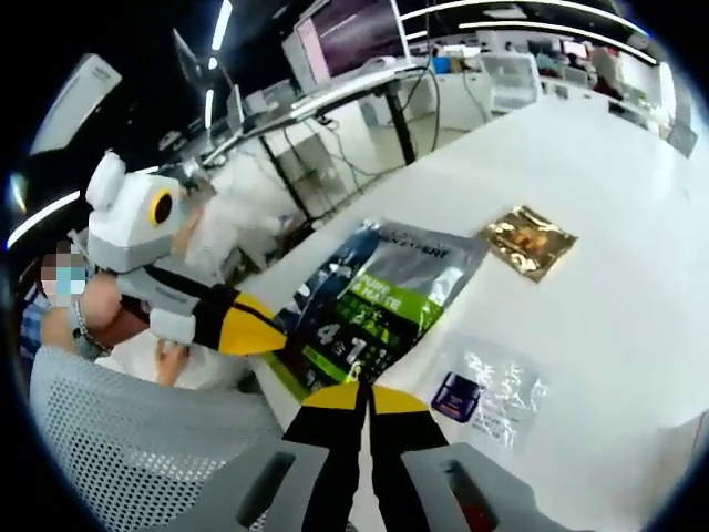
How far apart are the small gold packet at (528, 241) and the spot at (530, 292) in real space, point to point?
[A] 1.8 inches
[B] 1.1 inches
A
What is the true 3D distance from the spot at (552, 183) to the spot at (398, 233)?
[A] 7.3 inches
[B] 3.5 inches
A
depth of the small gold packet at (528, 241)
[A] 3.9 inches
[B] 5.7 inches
B
